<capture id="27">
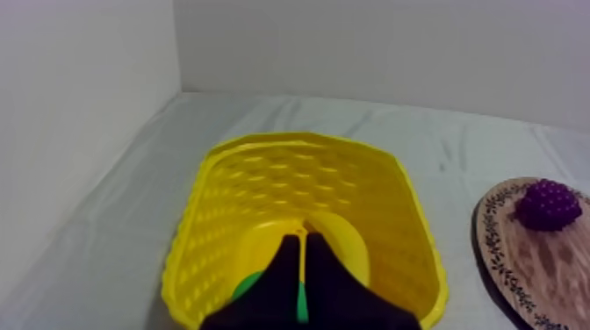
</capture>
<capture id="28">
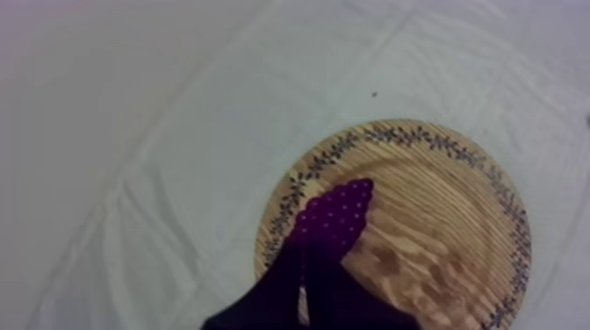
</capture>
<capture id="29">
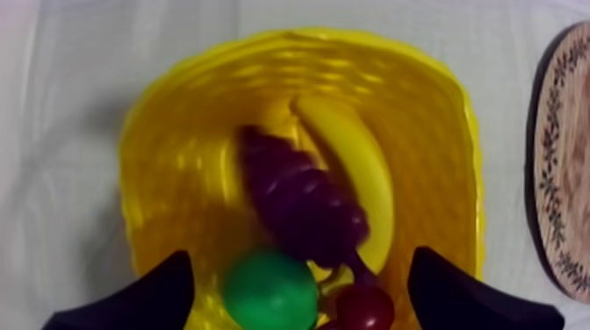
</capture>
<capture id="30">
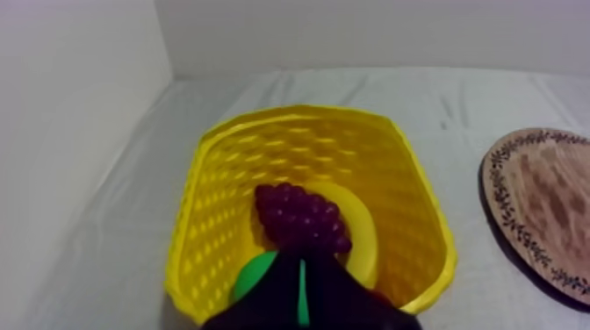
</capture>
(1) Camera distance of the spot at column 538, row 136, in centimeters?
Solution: 39.9 cm.
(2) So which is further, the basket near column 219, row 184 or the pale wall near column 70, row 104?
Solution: The pale wall.
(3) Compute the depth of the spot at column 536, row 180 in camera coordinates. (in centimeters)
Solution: 34.3 cm.
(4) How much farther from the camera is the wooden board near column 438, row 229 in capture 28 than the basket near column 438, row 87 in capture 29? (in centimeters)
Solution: 18.5 cm.
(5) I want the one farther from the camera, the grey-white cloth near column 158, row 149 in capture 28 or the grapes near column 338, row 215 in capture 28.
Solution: The grey-white cloth.
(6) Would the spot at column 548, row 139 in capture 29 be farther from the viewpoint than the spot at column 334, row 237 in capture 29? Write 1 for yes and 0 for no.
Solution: 1
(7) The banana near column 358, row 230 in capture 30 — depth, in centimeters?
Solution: 29.8 cm.
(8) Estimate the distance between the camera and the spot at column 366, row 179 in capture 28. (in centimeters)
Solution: 40.1 cm.
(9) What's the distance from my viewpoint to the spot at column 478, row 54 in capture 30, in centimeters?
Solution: 59.1 cm.
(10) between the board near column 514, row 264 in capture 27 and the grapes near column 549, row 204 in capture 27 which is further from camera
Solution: The grapes.
